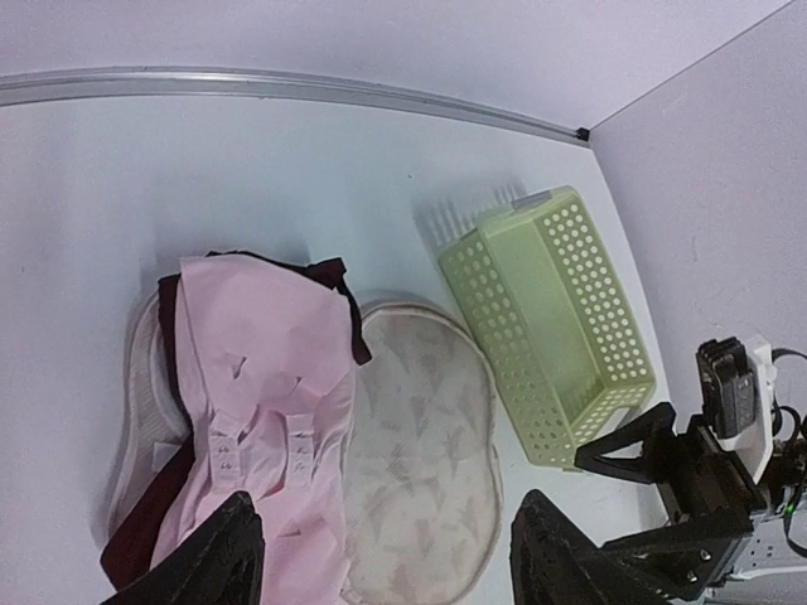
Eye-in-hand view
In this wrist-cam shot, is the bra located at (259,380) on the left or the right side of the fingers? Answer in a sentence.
I'm going with left.
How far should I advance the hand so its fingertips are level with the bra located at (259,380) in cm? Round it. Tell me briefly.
Around 17 cm forward.
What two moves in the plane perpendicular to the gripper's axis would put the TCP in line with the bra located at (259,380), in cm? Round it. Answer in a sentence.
The gripper should go 9 cm left and 8 cm down.
